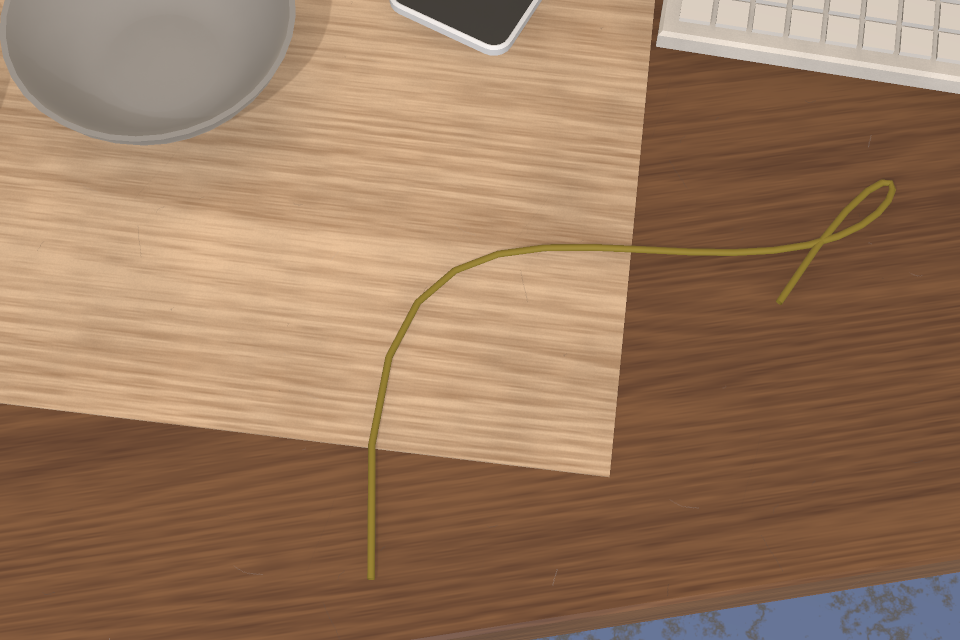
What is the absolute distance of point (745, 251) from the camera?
75.6 cm

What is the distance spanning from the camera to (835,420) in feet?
2.373

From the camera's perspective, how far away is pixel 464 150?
0.783 m

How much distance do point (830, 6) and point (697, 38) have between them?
72 mm

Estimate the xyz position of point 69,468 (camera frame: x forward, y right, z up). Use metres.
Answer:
(0.711, -0.189, -0.068)

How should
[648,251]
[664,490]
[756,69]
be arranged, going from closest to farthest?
[664,490] < [648,251] < [756,69]

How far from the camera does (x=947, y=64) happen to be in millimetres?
792

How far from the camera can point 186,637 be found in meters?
0.678

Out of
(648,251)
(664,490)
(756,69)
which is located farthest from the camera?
(756,69)

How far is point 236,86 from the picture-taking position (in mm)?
789

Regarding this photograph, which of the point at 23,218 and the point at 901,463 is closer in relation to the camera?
the point at 901,463

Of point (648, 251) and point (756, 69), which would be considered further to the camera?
point (756, 69)

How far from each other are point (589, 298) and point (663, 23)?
6.26 inches

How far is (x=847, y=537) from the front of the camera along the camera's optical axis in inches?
27.52

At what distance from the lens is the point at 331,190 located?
773 mm

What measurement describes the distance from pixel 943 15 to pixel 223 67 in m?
0.374

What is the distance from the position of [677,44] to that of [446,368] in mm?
217

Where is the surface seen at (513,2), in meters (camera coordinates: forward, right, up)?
(0.813, 0.018, 0.167)

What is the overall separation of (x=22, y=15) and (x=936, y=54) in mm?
465

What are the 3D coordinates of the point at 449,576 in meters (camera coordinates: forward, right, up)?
(0.690, -0.014, -0.115)

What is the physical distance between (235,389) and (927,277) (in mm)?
340

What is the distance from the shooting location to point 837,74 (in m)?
0.803
